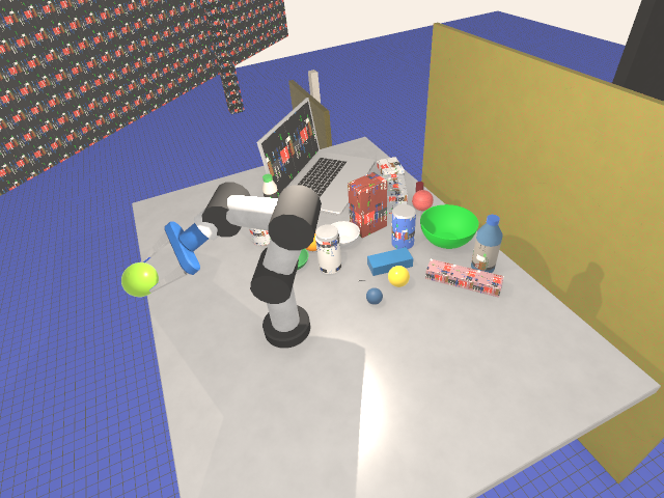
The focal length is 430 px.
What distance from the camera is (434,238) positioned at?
1.177m

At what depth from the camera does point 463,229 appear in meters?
1.263

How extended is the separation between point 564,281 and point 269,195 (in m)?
1.032

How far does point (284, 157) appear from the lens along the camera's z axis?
4.822ft

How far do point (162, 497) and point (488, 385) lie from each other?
1.357m

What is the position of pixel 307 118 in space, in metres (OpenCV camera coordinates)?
(-0.090, -0.481, 1.577)

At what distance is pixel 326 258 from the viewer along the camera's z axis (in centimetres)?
114.5

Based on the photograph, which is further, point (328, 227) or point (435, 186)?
point (435, 186)

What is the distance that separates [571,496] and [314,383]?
1197 millimetres

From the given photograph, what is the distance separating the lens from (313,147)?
1648 millimetres

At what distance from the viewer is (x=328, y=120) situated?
8.646 ft

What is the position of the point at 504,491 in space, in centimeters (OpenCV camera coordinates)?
(62.1, 87.0, 153.3)

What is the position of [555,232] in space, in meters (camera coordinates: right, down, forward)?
(0.739, -0.053, 1.410)

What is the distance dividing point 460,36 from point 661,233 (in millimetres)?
921

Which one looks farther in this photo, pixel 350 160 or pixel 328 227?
pixel 350 160

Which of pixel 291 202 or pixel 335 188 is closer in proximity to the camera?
pixel 291 202

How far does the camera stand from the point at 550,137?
1.304 meters

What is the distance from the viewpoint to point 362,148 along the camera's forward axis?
5.614 feet

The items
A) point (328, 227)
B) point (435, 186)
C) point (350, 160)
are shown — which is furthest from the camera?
point (435, 186)

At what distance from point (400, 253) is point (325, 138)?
5.620 ft

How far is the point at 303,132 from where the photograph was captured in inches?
61.50

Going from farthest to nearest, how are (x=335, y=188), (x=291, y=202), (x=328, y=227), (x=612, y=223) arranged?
(x=335, y=188) → (x=612, y=223) → (x=328, y=227) → (x=291, y=202)

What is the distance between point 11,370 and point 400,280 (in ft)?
6.798
